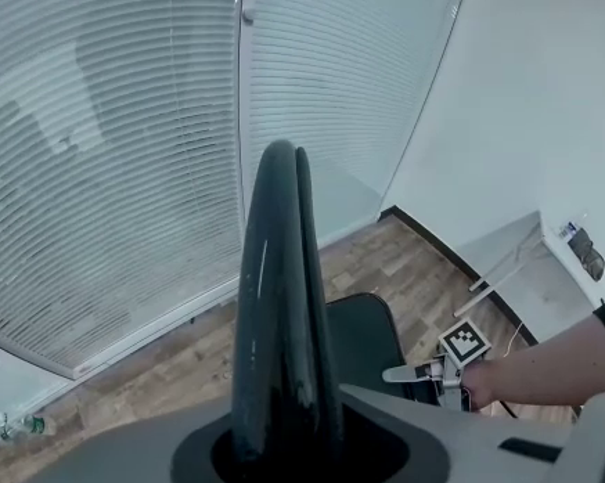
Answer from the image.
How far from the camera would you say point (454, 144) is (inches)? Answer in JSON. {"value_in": 47.5}
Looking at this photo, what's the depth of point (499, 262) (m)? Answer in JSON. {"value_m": 1.271}
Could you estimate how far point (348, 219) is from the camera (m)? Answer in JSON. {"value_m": 1.446}
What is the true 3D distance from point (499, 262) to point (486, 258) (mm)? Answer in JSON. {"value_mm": 105}
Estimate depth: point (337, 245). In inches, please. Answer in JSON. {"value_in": 57.7}
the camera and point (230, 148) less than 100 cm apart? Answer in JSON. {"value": true}
